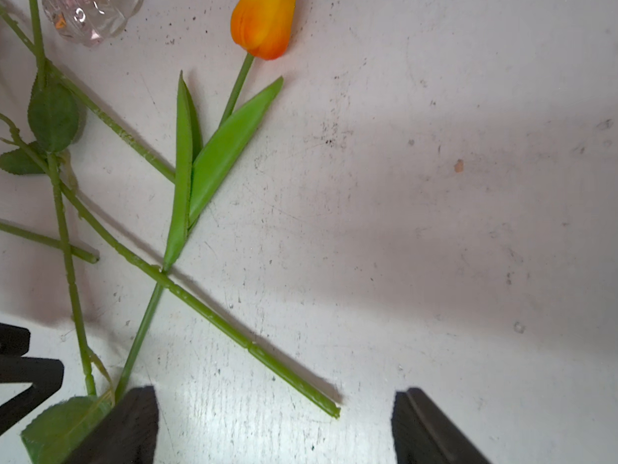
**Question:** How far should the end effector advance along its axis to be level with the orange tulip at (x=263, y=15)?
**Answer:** 15.0 centimeters

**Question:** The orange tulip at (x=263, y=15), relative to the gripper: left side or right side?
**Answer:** left

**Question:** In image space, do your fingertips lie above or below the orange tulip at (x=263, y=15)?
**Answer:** below

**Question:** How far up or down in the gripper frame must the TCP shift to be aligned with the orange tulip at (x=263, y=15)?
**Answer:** 9.9 centimeters up

